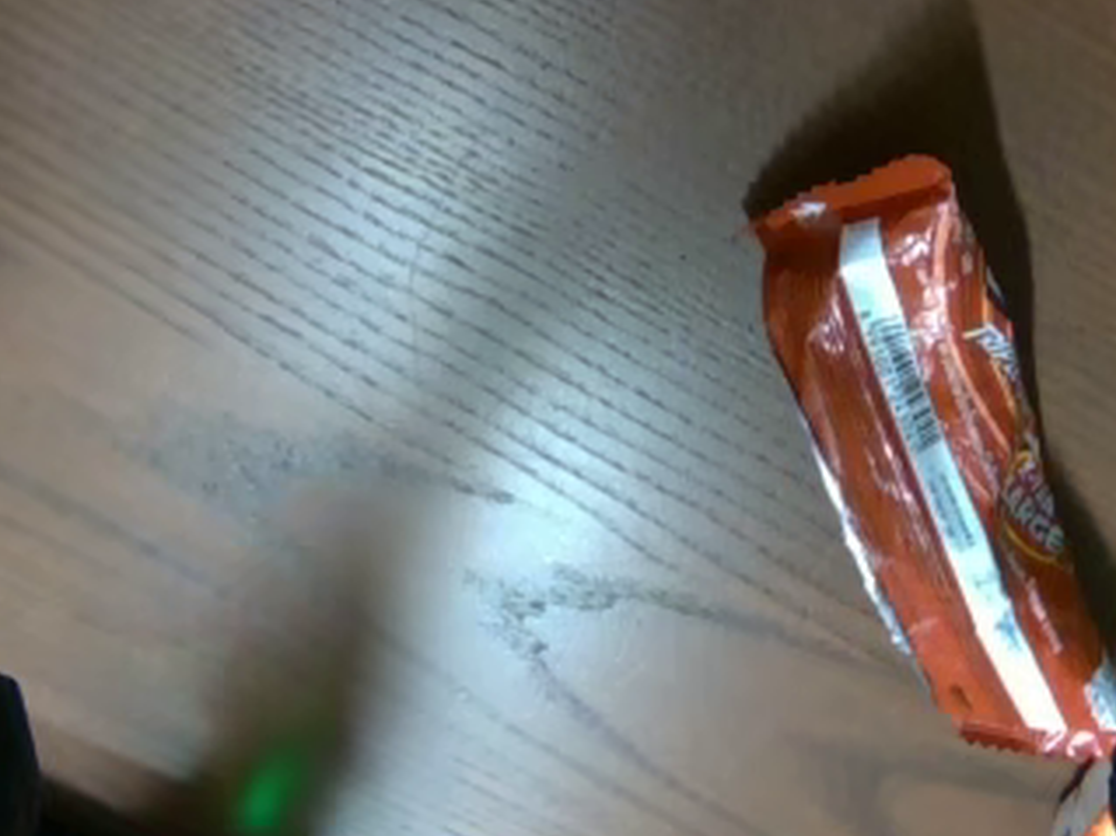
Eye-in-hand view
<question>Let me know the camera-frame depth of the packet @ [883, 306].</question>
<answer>234 mm</answer>
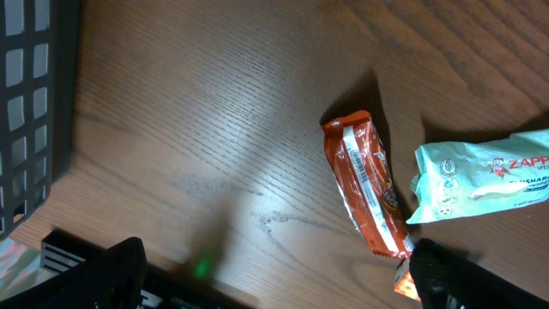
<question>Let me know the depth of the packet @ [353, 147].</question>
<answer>234 mm</answer>
